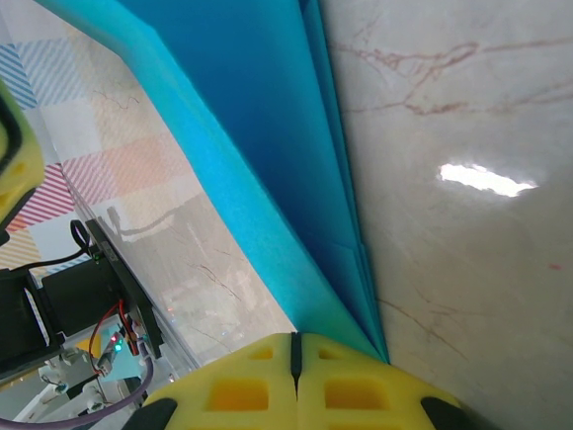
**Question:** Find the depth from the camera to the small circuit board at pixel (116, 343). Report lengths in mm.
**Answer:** ~402 mm

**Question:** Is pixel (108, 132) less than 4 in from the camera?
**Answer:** No

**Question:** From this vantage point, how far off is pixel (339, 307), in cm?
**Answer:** ~7.4 cm

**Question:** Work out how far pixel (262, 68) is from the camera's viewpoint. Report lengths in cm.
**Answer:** ~6.4 cm

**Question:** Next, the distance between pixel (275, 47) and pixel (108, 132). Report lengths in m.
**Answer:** ~0.176 m

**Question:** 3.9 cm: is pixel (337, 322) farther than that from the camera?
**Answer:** Yes

